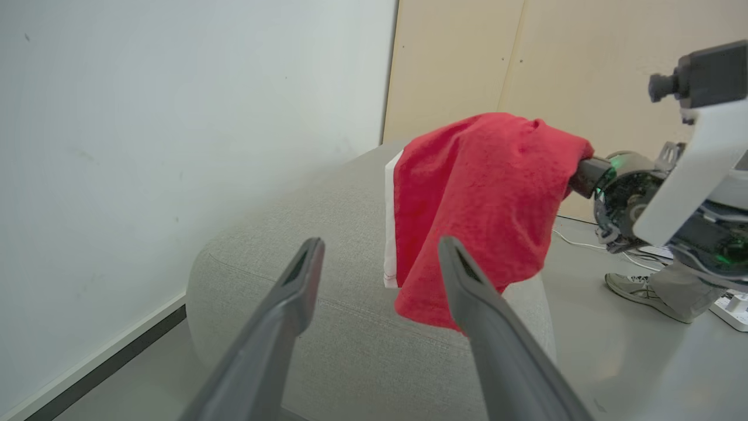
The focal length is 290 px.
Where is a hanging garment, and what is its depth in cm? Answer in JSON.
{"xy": [479, 193], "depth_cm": 18.9}
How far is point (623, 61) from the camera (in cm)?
128.7
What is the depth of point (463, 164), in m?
0.201
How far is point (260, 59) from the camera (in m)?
0.727
